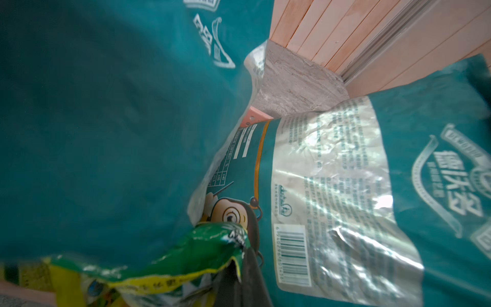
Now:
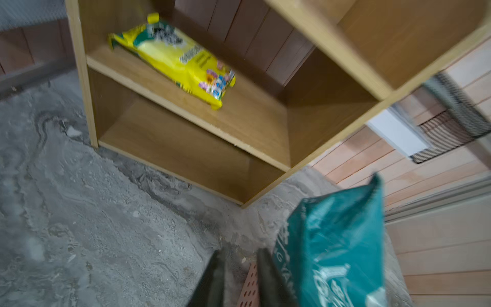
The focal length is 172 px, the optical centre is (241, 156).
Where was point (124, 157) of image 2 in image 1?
out of view
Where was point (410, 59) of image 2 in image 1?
out of view
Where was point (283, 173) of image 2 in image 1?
out of view
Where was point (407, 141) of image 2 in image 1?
out of view
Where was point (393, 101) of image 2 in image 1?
out of view
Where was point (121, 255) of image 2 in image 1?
out of view
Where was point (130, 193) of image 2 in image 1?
out of view
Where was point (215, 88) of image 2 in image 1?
out of view
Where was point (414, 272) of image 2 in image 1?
hidden
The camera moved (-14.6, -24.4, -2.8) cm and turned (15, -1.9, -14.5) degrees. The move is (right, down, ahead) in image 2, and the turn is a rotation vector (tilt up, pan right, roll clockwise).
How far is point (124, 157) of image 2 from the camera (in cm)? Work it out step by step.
Match in image 1: out of view, so can't triangulate
Depth by eye ~ 31.8 cm
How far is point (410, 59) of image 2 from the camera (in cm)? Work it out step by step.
Match in image 1: out of view, so can't triangulate
Depth by eye ~ 16.5 cm
